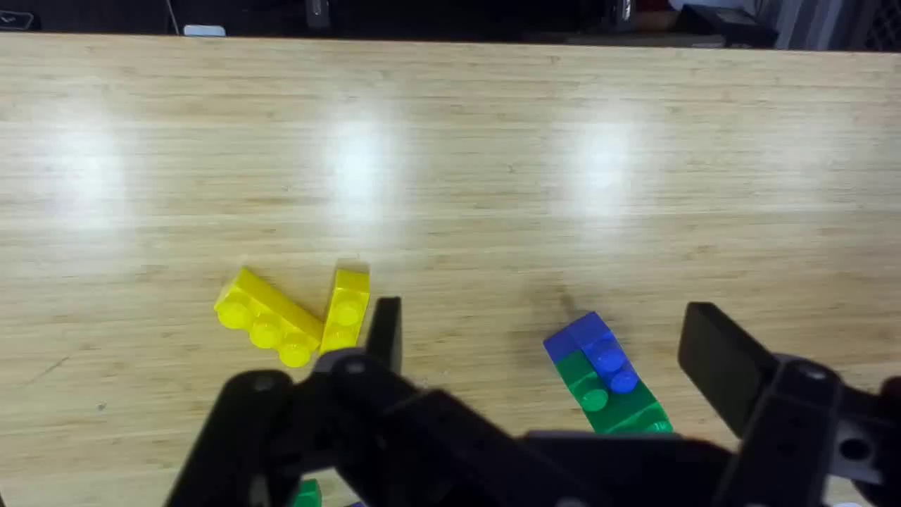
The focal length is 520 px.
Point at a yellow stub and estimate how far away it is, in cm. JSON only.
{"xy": [255, 308], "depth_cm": 45.0}
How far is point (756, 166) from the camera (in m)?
0.509
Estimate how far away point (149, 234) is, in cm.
45.4
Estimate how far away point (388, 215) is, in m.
0.477
